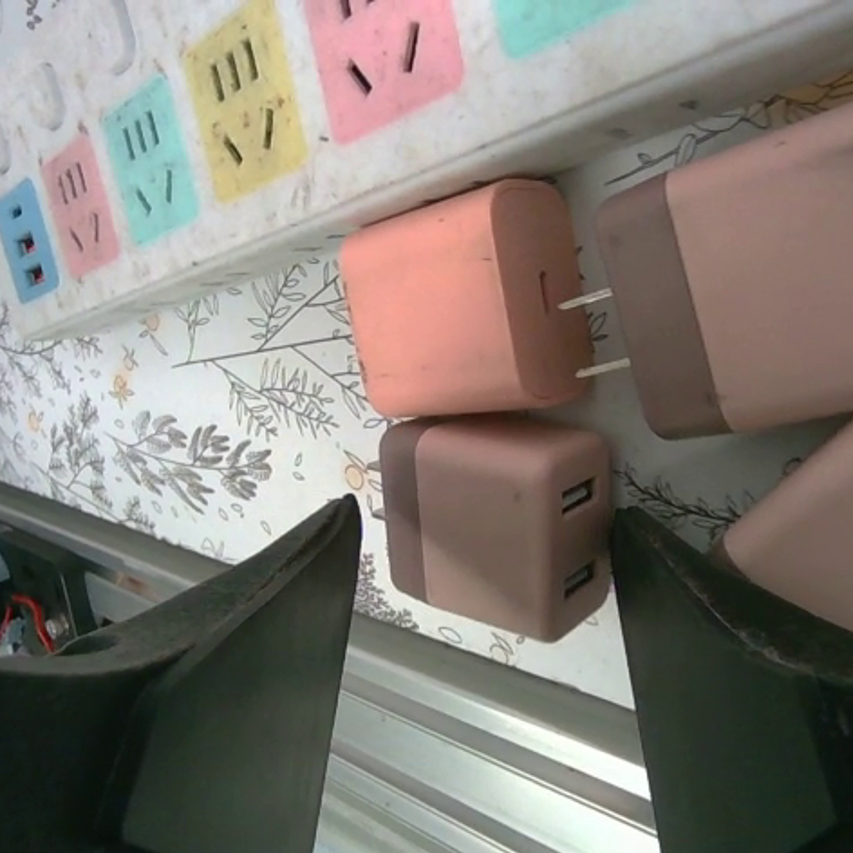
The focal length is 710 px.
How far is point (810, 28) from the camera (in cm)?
8.6
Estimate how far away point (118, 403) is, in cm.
28.1
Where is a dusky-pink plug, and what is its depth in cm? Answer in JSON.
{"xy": [490, 524], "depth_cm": 13.7}
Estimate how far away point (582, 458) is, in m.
0.138
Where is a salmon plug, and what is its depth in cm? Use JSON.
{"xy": [452, 299], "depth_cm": 13.1}
